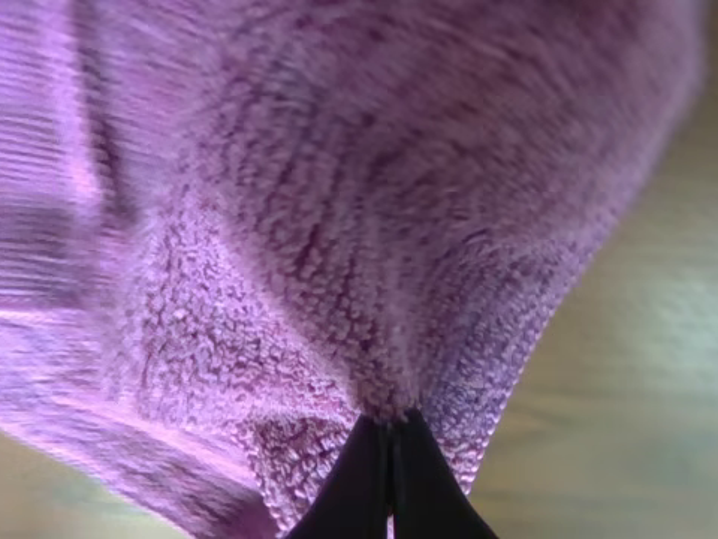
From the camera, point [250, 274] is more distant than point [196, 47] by 0.025 metres.
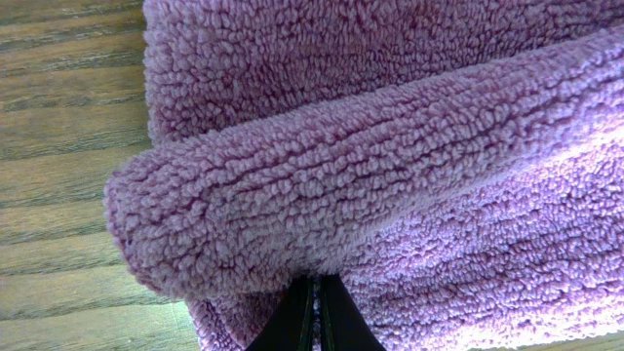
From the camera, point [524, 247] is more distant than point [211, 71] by 0.024 metres.
